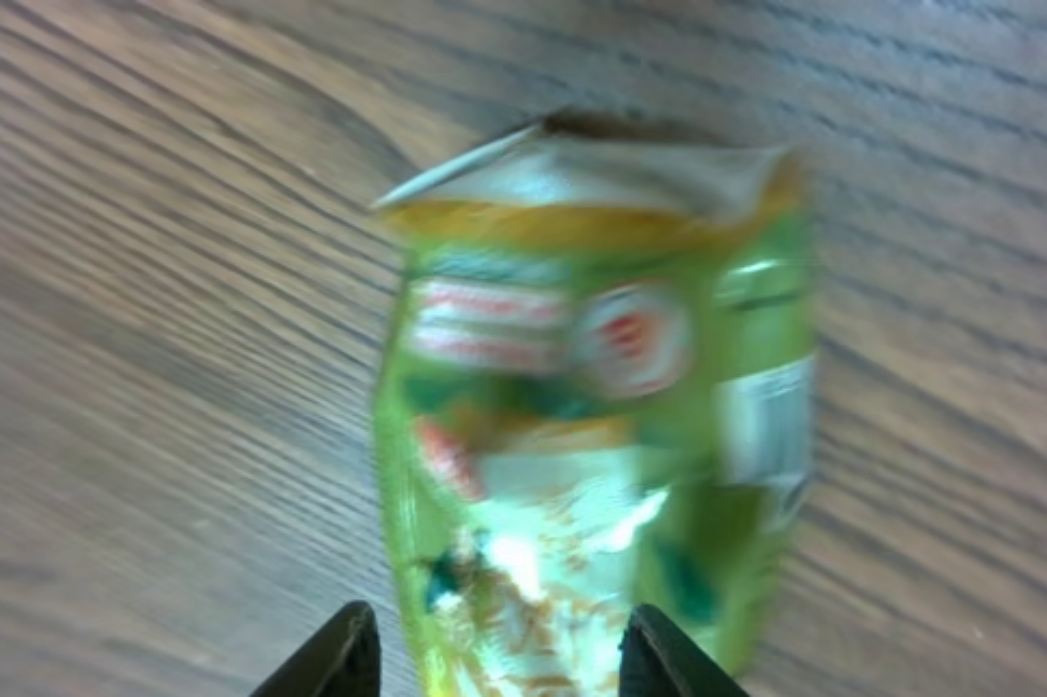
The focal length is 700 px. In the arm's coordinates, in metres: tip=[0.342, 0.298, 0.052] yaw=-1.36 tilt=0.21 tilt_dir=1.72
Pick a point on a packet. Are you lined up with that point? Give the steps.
Packet: pixel (592, 408)
Spot straight below the gripper: (521, 553)
Error right in the image ~ 0.009 m
Error up in the image ~ 0.023 m
Image right, in the arm's axes = (cos(yaw), sin(yaw)) = (cos(-1.36), sin(-1.36)) = (0.209, -0.978)
Image up, in the arm's axes = (-sin(yaw), cos(yaw)) = (0.978, 0.209)
Move = error right * image right + error up * image up = 0.009 * (0.209, -0.978) + 0.023 * (0.978, 0.209) = (0.024, -0.004) m
Goal = tip + move = (0.342, 0.298) + (0.024, -0.004) = (0.366, 0.294) m
Length of the move = sqrt(0.024**2 + (-0.004)**2) = 0.024 m
Lined up (within 0.02 m)? 0.024 >= 0.02, so no
